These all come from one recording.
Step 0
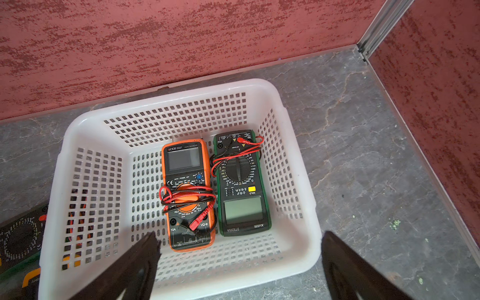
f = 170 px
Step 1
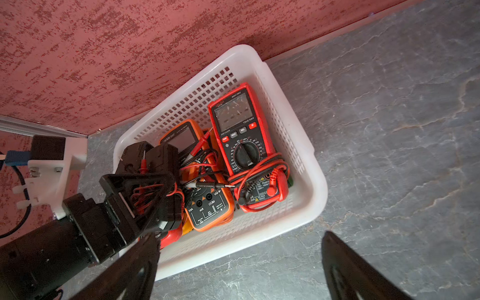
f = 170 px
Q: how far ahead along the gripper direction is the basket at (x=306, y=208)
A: 3.0 in from the fingertips.
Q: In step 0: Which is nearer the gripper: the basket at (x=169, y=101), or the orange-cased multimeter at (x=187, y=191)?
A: The orange-cased multimeter.
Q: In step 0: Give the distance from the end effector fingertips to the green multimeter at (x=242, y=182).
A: My estimate: 7.9 in.
